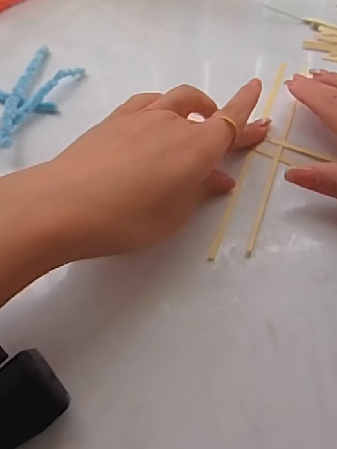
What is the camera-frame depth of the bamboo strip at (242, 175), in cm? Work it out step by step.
Opposite edges: (284, 65), (209, 262)
Physical size parallel to the image plane ≈ 13.5 cm
Apparent size = √((284 − 209)² + (262 − 65)²) = 211 px
Focal length ≈ 440 px
Depth = focal length × physical size / apparent size = 440 × 13.5 / 211 = 28.2 cm
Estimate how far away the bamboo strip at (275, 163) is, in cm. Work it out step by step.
Opposite edges: (294, 100), (247, 257)
Physical size parallel to the image plane ≈ 10.6 cm
Apparent size = √((294 − 247)² + (257 − 100)²) = 164 px
Depth = focal length × physical size / apparent size = 440 × 10.6 / 164 = 28.4 cm
